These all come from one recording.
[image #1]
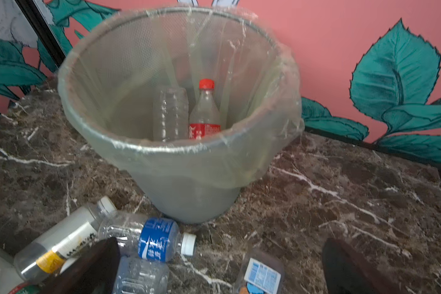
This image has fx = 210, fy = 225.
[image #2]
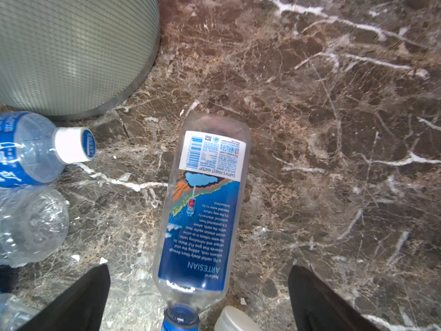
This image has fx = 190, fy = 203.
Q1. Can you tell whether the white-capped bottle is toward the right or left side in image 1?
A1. Left

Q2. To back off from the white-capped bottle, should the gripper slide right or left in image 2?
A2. Right

